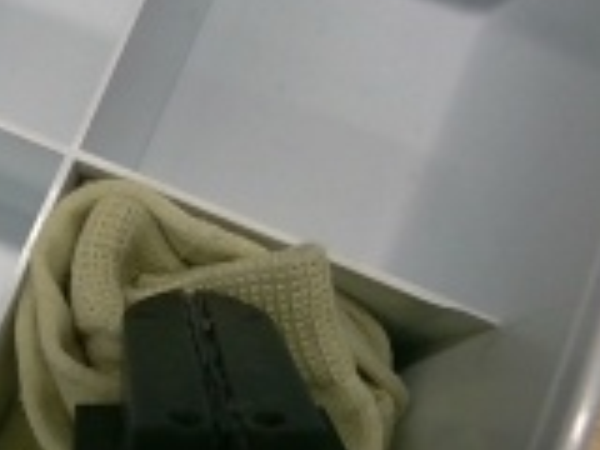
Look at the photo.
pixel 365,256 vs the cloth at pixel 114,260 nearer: The cloth at pixel 114,260
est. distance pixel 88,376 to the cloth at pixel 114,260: 0.013 m
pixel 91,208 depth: 0.090 m
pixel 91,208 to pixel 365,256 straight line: 0.081 m
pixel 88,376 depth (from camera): 0.086 m
